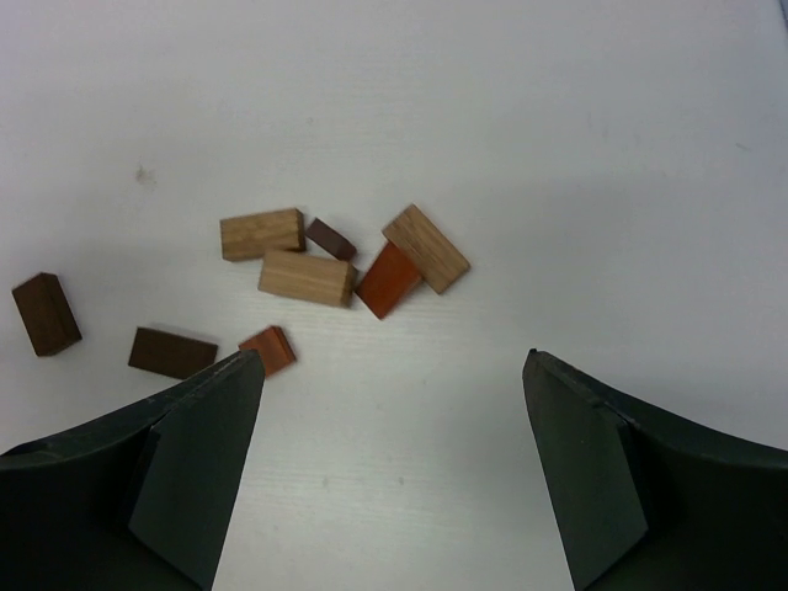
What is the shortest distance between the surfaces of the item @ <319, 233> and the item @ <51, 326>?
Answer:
approx. 197 millimeters
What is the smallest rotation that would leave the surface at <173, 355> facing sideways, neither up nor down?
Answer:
approx. 88°
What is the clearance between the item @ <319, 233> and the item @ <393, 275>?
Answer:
approx. 17 millimeters
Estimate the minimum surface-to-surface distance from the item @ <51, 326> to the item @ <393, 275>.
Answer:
approx. 218 millimeters
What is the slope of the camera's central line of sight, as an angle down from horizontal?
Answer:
approx. 80°
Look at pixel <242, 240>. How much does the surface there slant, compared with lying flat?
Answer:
approx. 1°
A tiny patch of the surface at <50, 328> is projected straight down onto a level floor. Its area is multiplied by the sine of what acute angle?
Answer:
approx. 88°
